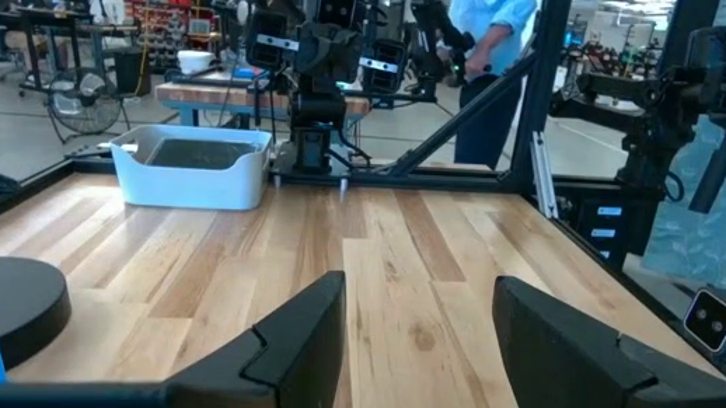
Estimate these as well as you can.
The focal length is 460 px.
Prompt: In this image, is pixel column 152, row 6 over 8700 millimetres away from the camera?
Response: No

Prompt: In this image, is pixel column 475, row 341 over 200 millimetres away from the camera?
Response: Yes

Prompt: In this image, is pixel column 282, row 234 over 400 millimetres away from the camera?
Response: Yes

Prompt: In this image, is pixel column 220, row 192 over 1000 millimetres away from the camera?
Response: No

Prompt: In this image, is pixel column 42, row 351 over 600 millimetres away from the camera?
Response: No

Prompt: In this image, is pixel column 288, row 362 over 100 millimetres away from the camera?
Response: No

